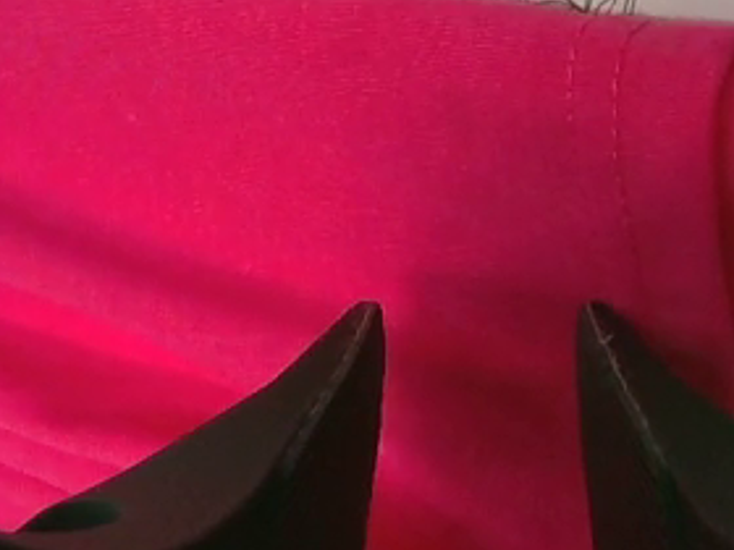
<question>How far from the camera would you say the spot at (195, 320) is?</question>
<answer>I'd estimate 18.1 centimeters.</answer>
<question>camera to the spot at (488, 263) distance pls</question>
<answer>Estimated at 15.1 centimeters.</answer>
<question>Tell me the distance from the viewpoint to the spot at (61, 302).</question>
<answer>Looks like 19.7 centimeters.</answer>
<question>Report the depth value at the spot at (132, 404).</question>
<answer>It's about 19.4 centimeters away.</answer>
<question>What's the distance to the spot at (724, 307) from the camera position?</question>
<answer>About 13.3 centimeters from the camera.</answer>
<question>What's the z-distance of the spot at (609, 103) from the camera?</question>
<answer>Approximately 13.2 centimeters.</answer>
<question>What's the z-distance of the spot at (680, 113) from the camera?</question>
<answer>Close to 12.6 centimeters.</answer>
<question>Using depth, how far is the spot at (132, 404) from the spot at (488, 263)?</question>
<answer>Estimated: 7.7 centimeters.</answer>
